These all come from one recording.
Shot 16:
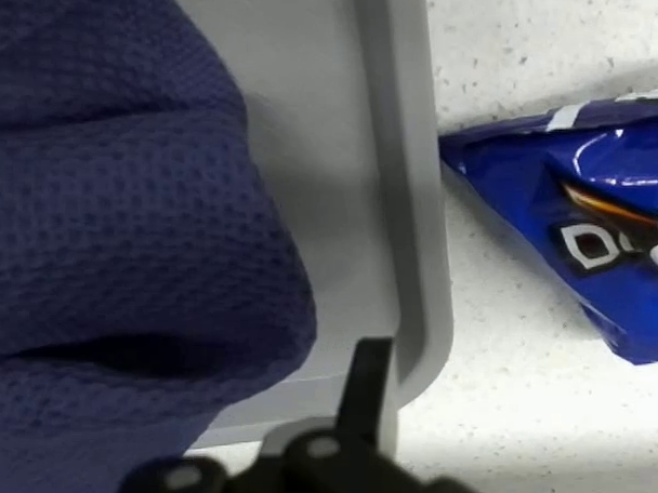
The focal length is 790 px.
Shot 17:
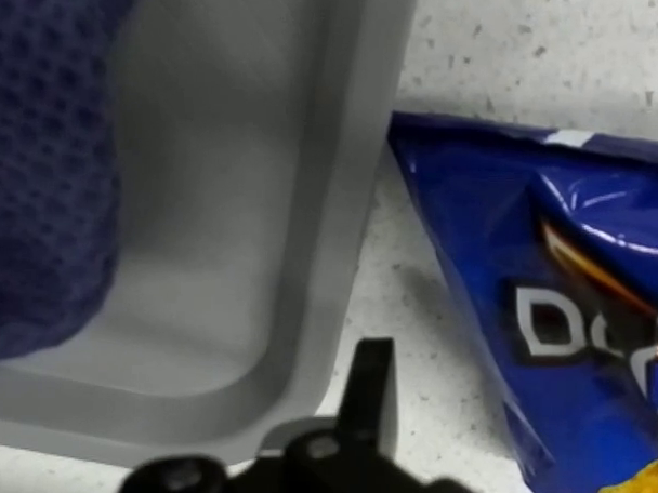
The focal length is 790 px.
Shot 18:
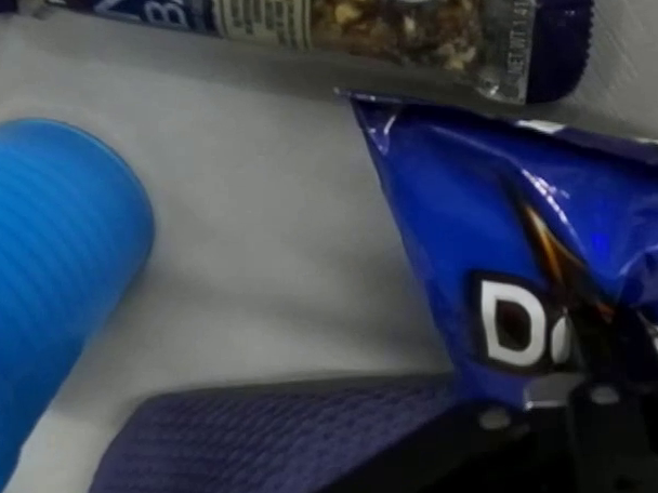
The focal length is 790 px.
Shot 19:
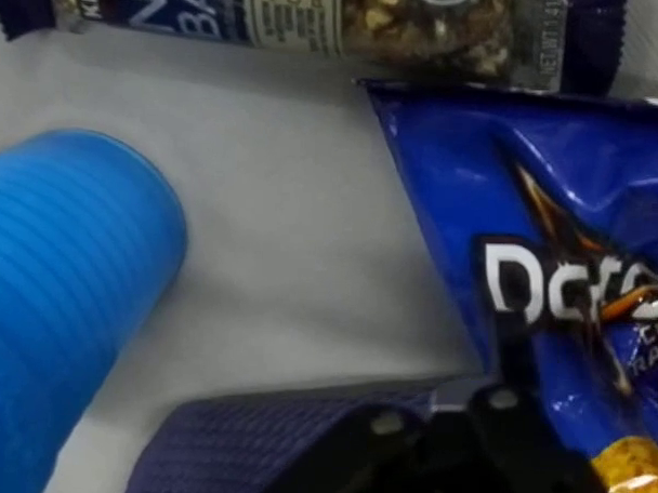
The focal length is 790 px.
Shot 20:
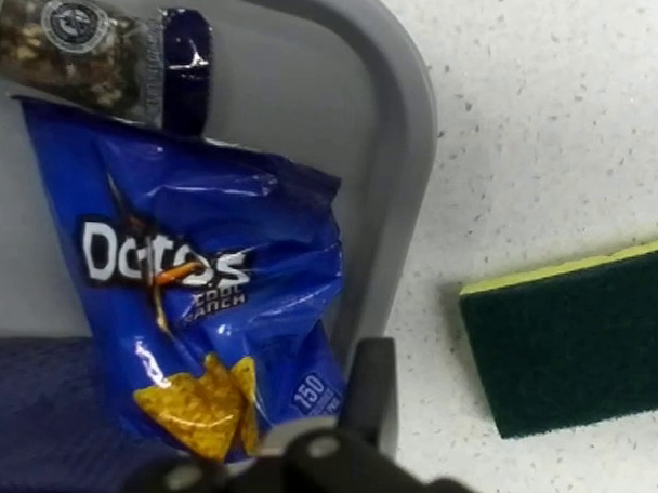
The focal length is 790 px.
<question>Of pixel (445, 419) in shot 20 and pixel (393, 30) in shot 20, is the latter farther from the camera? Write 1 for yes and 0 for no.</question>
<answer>0</answer>
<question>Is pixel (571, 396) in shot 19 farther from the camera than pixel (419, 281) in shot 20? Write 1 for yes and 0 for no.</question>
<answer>0</answer>
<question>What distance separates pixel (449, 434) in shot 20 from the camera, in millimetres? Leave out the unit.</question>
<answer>349</answer>
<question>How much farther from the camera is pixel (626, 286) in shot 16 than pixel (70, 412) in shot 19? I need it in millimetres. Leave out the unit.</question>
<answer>61</answer>
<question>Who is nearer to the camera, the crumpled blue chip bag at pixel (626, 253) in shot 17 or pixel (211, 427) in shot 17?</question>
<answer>crumpled blue chip bag at pixel (626, 253) in shot 17</answer>
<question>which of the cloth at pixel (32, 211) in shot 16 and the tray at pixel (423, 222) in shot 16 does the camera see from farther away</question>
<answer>tray</answer>
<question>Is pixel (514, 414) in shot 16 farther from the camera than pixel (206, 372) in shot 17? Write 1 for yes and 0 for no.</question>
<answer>1</answer>
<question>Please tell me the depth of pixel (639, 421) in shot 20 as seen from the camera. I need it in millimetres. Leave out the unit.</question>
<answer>332</answer>
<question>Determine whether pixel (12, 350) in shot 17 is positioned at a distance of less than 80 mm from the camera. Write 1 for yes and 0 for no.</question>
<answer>0</answer>
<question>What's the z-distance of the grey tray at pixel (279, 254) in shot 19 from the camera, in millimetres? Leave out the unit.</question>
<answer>254</answer>
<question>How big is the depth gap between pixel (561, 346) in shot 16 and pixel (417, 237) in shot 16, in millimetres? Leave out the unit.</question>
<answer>62</answer>
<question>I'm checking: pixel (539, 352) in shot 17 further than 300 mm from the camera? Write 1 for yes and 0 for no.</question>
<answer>0</answer>
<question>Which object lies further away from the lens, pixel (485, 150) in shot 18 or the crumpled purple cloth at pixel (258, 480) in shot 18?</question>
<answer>crumpled purple cloth at pixel (258, 480) in shot 18</answer>
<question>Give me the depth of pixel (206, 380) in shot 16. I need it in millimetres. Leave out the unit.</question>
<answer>232</answer>
